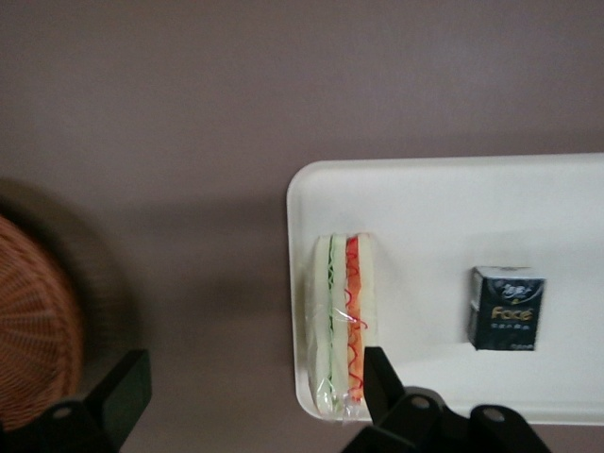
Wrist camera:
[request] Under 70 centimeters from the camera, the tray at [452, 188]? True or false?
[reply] true
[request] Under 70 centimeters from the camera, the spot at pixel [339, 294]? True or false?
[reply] true
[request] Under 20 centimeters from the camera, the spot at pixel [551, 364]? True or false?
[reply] false
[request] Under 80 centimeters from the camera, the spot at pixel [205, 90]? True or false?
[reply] true
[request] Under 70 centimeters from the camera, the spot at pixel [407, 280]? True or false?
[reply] true
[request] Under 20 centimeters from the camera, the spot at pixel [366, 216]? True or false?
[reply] false
